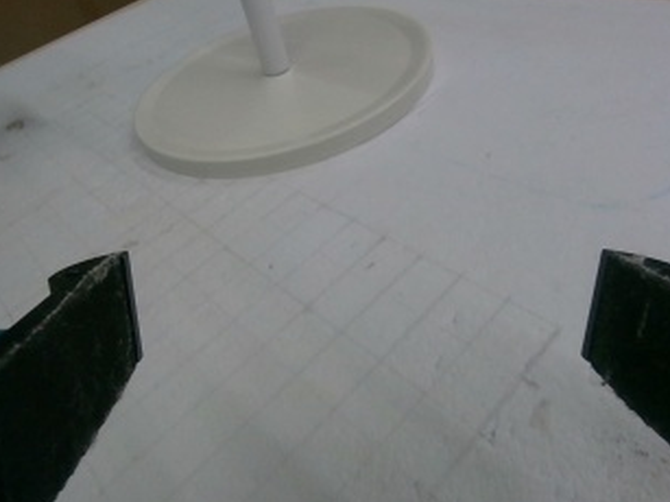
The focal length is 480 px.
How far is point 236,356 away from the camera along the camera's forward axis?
0.175 metres

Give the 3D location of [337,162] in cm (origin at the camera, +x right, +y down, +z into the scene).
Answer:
(0.1, -4.6, 24.9)

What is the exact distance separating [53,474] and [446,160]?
0.206m

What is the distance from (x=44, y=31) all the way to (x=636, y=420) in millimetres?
1962

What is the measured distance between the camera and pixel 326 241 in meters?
0.208

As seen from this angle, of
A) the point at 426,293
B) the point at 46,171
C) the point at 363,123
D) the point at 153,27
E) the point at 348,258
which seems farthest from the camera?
the point at 153,27

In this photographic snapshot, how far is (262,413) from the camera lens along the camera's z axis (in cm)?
15.7

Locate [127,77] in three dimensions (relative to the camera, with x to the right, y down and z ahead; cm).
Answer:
(-18.1, -15.2, 40.3)

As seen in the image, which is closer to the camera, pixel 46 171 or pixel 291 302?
pixel 291 302

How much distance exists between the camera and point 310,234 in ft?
0.700

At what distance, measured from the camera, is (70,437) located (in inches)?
2.58

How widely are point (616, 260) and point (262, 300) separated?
135mm

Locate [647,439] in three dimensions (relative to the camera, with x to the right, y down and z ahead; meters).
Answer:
(0.083, 0.050, 0.130)

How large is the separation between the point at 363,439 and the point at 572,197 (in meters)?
0.129

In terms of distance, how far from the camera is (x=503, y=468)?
13.2cm

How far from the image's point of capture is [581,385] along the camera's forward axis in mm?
143

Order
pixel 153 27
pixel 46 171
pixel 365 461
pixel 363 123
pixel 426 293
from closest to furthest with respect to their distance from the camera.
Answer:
pixel 365 461 < pixel 426 293 < pixel 363 123 < pixel 46 171 < pixel 153 27

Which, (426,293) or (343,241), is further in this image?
(343,241)

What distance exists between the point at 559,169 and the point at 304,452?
158mm

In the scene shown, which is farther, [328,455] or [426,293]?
[426,293]

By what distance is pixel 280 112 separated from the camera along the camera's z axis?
27.8 centimetres

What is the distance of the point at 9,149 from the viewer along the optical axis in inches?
13.79

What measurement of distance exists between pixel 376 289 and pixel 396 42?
0.194 m
